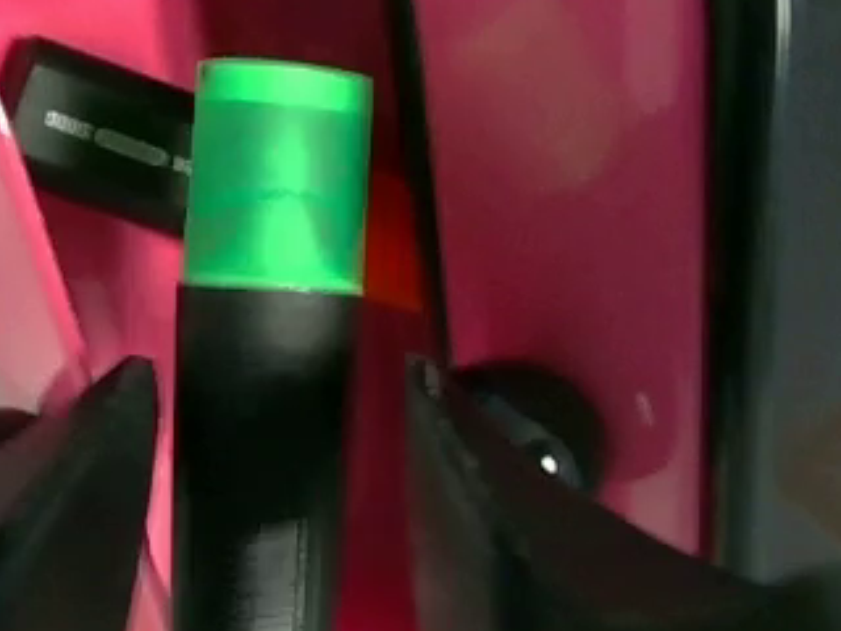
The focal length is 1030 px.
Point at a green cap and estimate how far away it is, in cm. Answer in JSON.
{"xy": [282, 130], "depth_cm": 14.0}
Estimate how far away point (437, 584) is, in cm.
11.3
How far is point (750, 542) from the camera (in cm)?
14.5
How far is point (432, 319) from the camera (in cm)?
17.8
